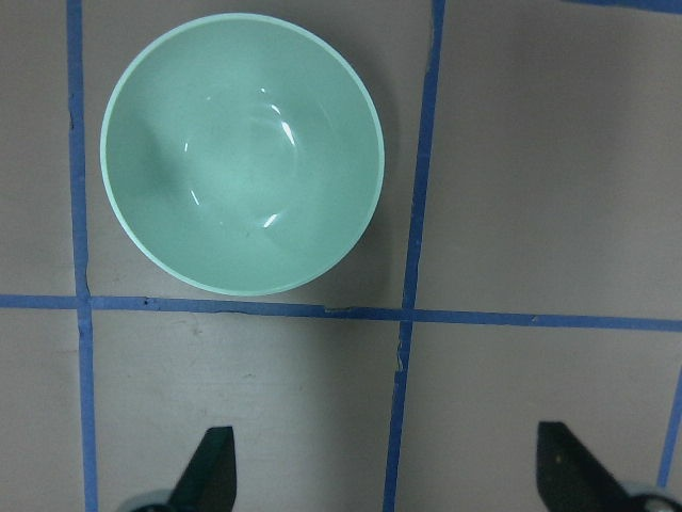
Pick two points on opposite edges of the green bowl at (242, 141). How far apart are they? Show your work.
Actual span ≈ 15.3 cm
Opposite edges: (100, 154), (383, 154)
Span in pixels = 383 - 100 = 283 px
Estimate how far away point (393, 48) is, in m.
0.34
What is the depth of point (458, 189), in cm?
36.6
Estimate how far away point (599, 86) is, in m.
0.36
